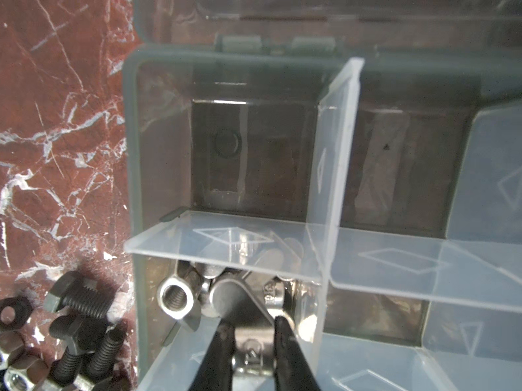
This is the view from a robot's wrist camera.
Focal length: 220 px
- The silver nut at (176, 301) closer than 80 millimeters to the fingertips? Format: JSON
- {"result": true}
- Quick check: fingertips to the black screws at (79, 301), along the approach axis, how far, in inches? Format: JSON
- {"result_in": 1.4}
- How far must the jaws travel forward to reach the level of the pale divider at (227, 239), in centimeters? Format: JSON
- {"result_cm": 1.5}
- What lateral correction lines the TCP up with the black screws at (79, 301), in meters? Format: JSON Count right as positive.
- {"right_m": -0.112}
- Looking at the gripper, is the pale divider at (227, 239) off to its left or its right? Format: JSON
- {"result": "left"}
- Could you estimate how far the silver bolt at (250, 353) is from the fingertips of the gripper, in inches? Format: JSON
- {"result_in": 0.6}
